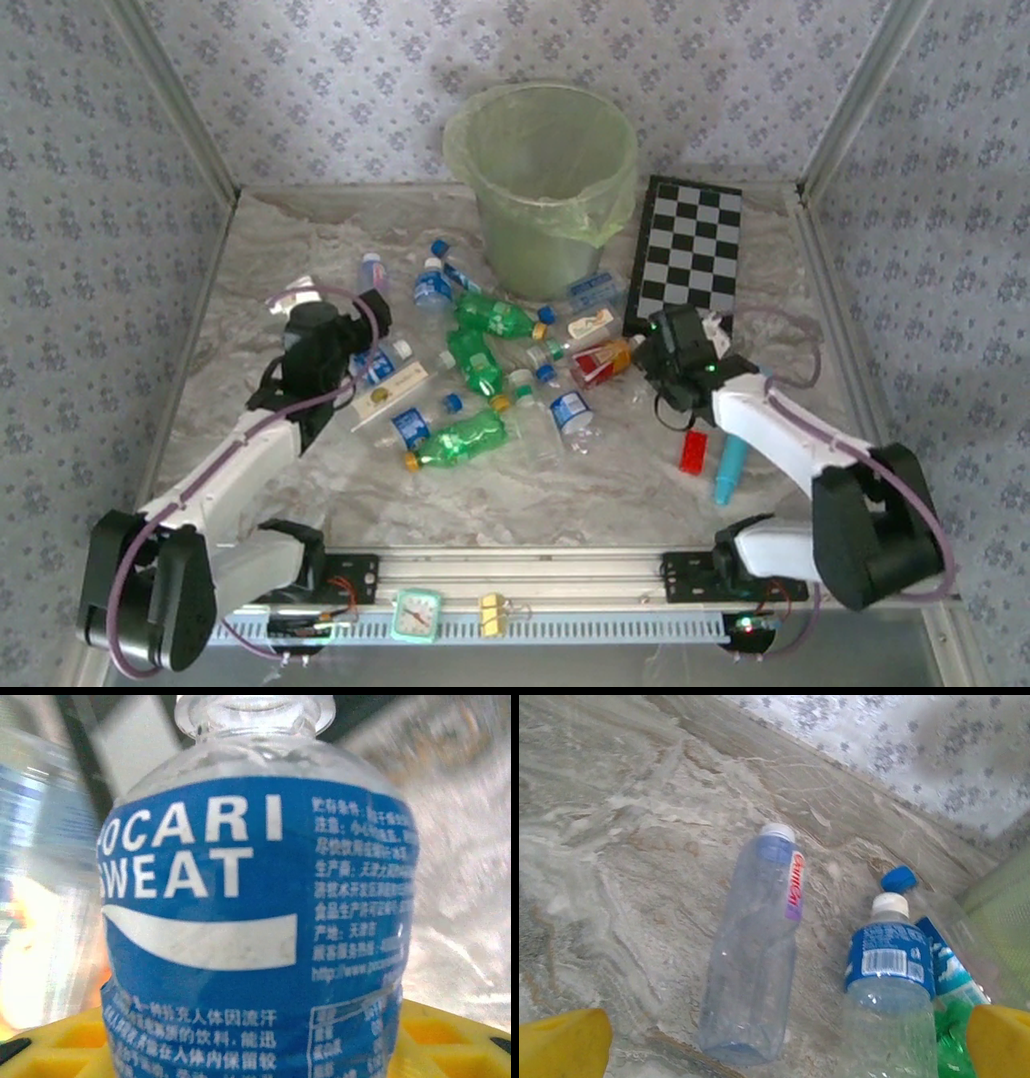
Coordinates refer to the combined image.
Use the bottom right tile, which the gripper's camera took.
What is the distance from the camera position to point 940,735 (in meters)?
0.432

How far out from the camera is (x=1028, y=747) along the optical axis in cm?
41.5

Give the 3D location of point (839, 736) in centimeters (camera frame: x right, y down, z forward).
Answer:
(8.5, -19.4, 46.6)

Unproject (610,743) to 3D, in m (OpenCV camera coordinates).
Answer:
(-0.154, -0.134, 0.337)

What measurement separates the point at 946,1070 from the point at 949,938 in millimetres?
103

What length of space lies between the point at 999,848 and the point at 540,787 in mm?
570

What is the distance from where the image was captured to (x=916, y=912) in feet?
1.011

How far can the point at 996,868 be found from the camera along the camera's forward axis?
35.6cm

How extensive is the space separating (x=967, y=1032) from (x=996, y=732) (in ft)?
1.453

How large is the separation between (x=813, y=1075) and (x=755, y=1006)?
0.271 feet

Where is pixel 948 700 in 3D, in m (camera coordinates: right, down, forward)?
(0.198, -0.212, 0.402)

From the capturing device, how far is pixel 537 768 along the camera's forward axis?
0.958 feet

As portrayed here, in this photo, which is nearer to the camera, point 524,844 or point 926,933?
point 524,844

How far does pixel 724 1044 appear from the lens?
189 mm

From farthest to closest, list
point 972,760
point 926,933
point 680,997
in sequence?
point 972,760
point 926,933
point 680,997

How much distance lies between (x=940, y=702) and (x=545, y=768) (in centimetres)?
41.1

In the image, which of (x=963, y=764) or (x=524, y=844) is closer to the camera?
(x=524, y=844)

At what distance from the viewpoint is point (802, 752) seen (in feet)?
1.495

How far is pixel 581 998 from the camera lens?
0.215 m

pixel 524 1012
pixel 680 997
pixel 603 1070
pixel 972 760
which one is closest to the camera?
pixel 603 1070

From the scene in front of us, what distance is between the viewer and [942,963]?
0.286 meters

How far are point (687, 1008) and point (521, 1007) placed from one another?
0.301 ft
